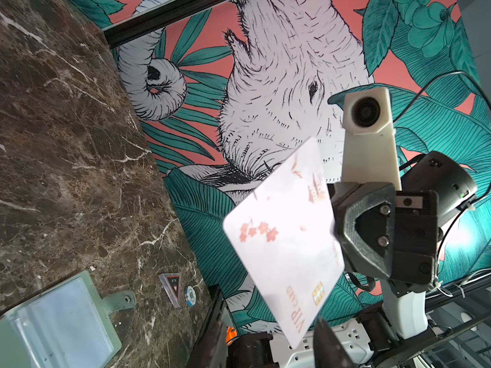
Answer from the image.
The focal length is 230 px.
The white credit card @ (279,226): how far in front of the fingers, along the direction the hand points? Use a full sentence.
Ignoring sideways offset, the white credit card @ (279,226) is ahead of the fingertips along the approach axis by 1.6 cm.

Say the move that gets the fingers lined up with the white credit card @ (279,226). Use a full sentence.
Aligning the claw with the white credit card @ (279,226) in the end effector's frame takes 0.6 cm right and 3.7 cm up.

